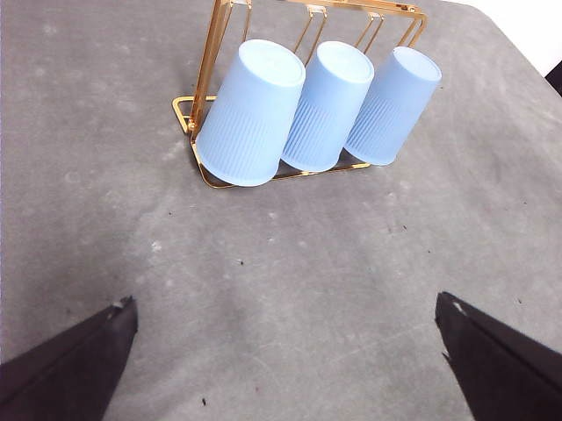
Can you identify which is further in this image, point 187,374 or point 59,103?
point 59,103

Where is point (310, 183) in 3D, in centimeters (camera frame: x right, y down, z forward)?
(2.7, -3.2, 46.7)

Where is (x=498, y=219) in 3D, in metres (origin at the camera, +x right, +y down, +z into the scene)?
(0.292, 0.012, 0.556)

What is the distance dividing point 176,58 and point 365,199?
0.293 meters

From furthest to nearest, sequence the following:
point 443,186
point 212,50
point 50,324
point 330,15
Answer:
point 330,15
point 443,186
point 212,50
point 50,324

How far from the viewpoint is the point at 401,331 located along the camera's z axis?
0.401 meters

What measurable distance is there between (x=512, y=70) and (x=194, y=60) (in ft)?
2.290

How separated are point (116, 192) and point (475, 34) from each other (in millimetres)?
860

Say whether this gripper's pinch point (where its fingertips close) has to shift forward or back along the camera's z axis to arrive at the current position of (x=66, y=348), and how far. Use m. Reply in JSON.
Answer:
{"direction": "back", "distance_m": 0.032}

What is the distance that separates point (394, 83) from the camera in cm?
38.7

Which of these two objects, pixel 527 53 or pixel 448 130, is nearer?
pixel 448 130

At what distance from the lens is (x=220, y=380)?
31.6 centimetres

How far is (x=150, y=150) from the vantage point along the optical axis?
1.345 ft

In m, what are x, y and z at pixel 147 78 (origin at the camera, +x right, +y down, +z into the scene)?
(-0.161, -0.154, 0.463)

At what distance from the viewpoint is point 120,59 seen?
1.523 feet

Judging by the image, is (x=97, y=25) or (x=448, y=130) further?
(x=448, y=130)

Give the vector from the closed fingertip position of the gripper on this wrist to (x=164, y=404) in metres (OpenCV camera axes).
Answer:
(-0.091, 0.112, 0.170)

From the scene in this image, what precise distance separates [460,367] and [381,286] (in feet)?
1.055

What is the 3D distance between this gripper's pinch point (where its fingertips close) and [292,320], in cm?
25.1

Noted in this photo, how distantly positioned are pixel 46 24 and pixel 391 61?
0.384 m

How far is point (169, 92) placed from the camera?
0.464m

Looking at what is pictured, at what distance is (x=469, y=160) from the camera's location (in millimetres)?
611

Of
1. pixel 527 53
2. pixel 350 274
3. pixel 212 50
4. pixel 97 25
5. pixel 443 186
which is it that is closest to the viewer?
pixel 212 50

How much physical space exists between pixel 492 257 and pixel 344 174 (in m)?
0.216

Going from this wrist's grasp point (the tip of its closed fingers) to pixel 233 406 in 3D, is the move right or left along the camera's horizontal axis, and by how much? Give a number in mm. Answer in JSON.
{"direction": "left", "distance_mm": 43}

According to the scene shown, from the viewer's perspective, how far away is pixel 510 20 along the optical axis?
1078 millimetres

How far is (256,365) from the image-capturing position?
332 millimetres
